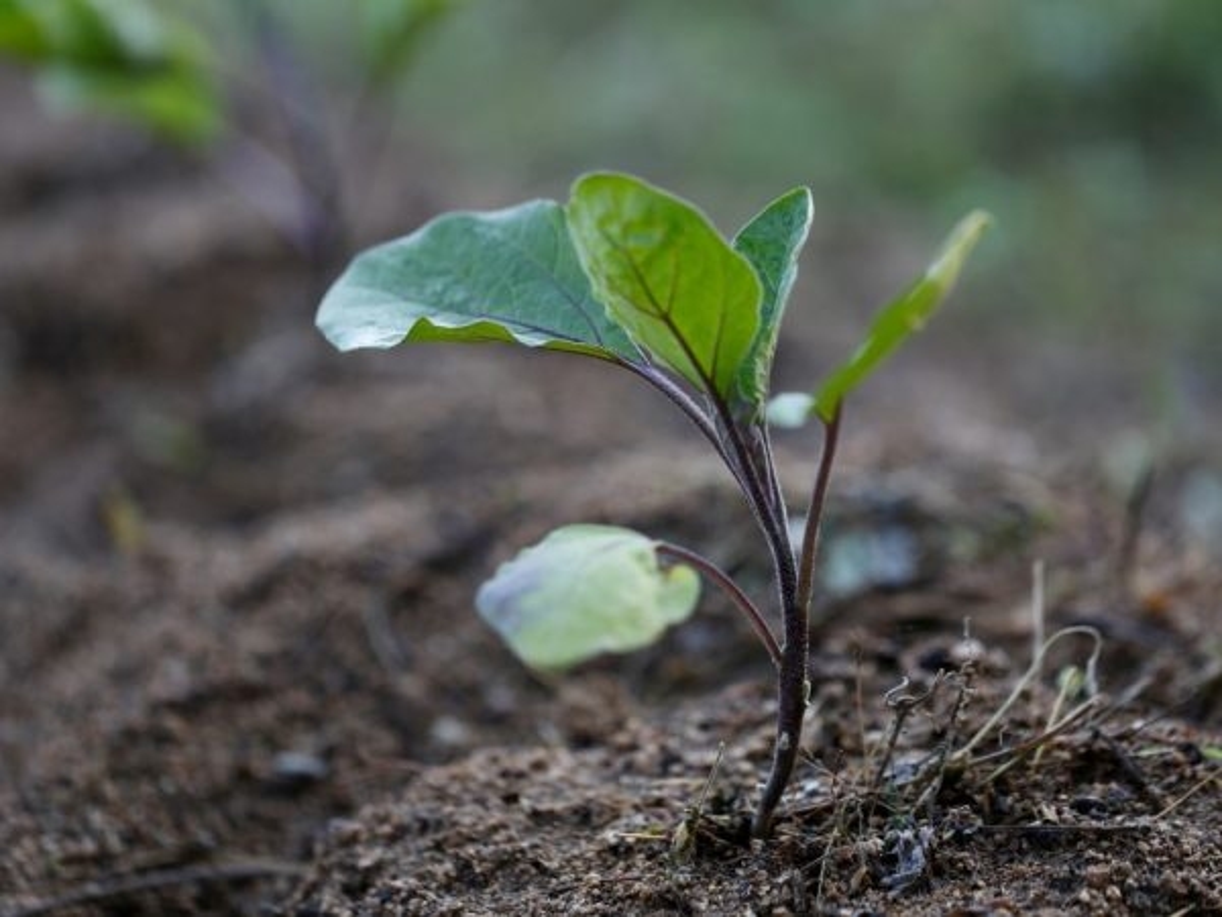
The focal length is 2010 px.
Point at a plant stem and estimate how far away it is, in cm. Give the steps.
Location: (797, 649)
Endpoints: (764, 836), (838, 408)
Apparent size = sqrt((838 - 764)^2 + (836 - 408)^2) = 434 px
Real size: about 7.8 cm
Distance from the camera = focal length * real size / apparent size = 2010 * 7.8 / 434 = 36.1 cm
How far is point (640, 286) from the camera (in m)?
0.338
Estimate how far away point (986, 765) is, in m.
0.390
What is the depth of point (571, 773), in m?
0.433
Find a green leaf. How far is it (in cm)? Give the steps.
Location: (473, 286)
Endpoints: (326, 294), (587, 286)
Apparent size = sqrt((587 - 326)^2 + (294 - 286)^2) = 261 px
Real size: about 4.8 cm
Distance from the camera = focal length * real size / apparent size = 2010 * 4.8 / 261 = 37.0 cm
